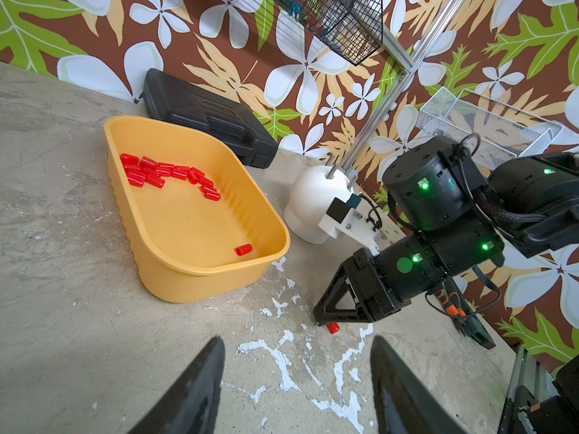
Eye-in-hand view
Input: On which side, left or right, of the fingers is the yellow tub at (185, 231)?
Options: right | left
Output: left
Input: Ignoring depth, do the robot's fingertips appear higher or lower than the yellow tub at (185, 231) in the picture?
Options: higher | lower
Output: lower
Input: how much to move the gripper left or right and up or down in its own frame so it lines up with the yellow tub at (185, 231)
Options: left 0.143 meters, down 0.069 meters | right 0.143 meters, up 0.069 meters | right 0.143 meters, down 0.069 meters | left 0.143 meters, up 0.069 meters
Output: left 0.143 meters, down 0.069 meters
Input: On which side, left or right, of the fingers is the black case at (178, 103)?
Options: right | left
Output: left
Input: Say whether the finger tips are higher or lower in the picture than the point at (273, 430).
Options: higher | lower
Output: higher
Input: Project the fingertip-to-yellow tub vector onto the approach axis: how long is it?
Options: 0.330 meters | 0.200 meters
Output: 0.200 meters
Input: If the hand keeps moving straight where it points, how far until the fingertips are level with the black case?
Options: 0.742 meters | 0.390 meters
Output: 0.390 meters
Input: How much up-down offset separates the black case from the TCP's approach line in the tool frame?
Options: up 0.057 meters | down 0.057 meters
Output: up 0.057 meters
